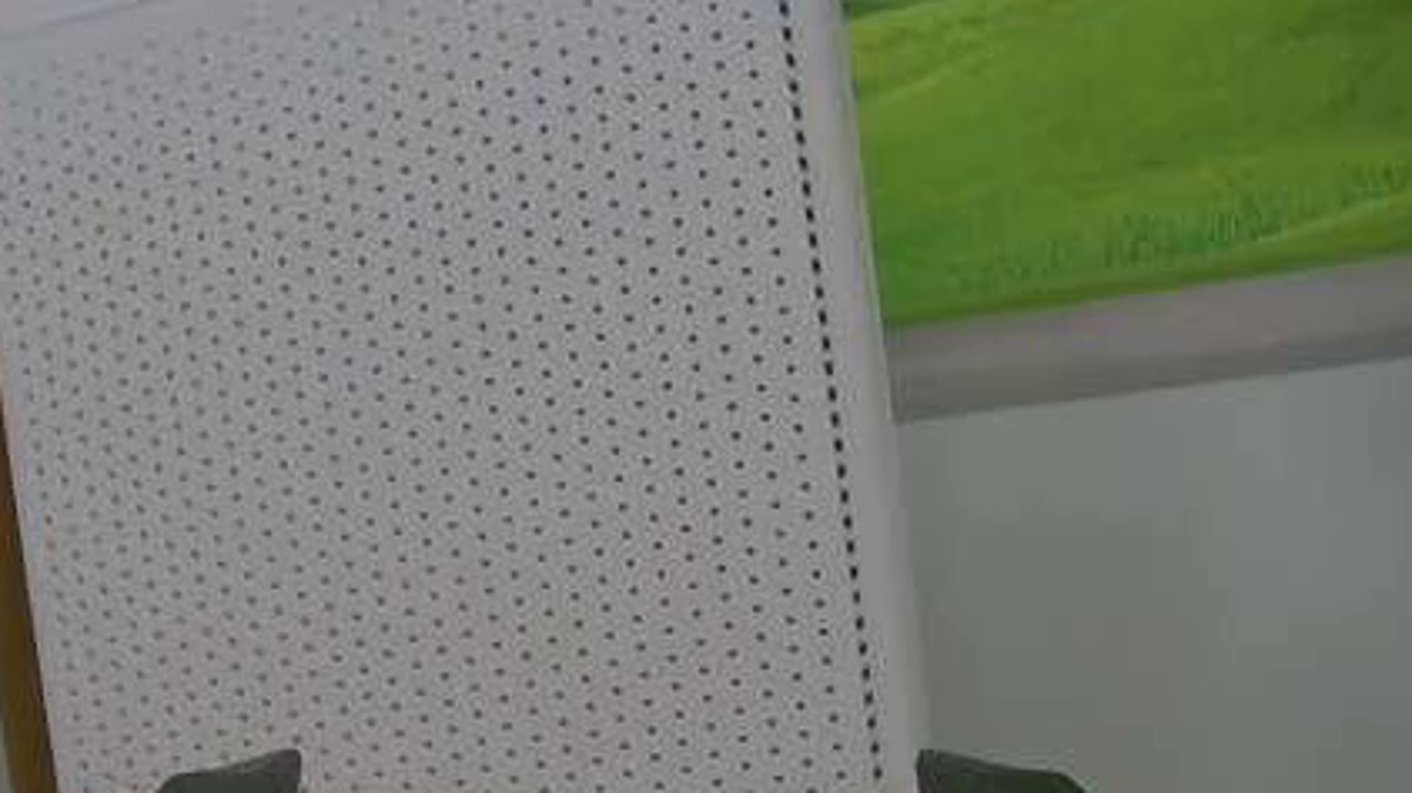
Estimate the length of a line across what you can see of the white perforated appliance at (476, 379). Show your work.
Real span ≈ 54.0 cm
Edges: (12, 443), (878, 325)
Span in the image = sqrt((878 - 12)^2 + (443 - 325)^2) = 874 px
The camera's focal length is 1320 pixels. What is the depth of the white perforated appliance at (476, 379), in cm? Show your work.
Distance from the camera = focal length * real span / span in the image = 1320 * 54.0 / 874 = 81.6 cm
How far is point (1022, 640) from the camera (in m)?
1.19
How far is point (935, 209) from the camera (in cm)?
117.6
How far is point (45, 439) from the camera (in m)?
0.84
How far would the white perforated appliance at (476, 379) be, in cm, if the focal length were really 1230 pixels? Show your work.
Distance from the camera = focal length * real span / span in the image = 1230 * 54.0 / 874 = 76.0 cm
